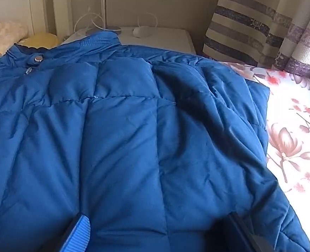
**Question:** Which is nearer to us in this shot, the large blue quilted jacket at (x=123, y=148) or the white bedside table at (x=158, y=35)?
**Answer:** I'd say the large blue quilted jacket.

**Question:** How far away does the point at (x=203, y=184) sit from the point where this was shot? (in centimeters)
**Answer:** Looks like 12.3 centimeters.

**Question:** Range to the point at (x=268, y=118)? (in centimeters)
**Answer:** Its depth is about 23.2 centimeters.

